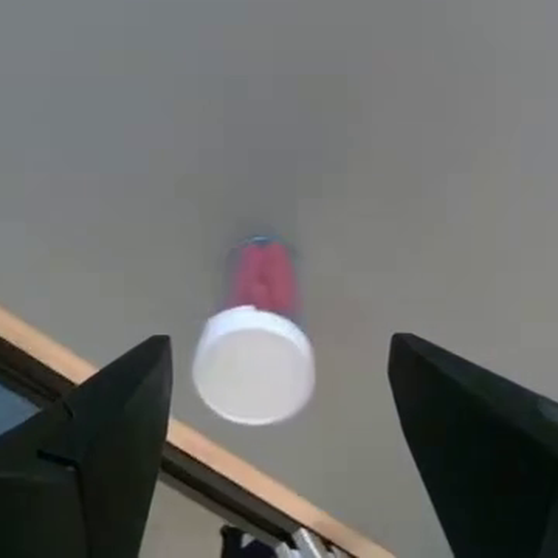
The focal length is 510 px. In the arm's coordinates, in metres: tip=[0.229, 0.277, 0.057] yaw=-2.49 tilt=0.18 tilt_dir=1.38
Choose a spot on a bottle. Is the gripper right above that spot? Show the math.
Bottle: pixel (251, 363)
Spot straight below the gripper: (289, 365)
Error right in the image: about -0.008 m
Error up in the image: about 0.002 m
Image right, in the arm's axes = (cos(yaw), sin(yaw)) = (cos(-2.49), sin(-2.49)) = (-0.795, -0.606)
Image up, in the arm's axes = (-sin(yaw), cos(yaw)) = (0.606, -0.795)
Move = error right * image right + error up * image up = -0.008 * (-0.795, -0.606) + 0.002 * (0.606, -0.795) = (0.008, 0.003) m
Target = tip + move = (0.229, 0.277) + (0.008, 0.003) = (0.237, 0.280) m
Distance to move = sqrt(0.008^2 + 0.003^2) = 0.009 m
Lined up (within 0.02 m)? 0.009 < 0.02, so yes
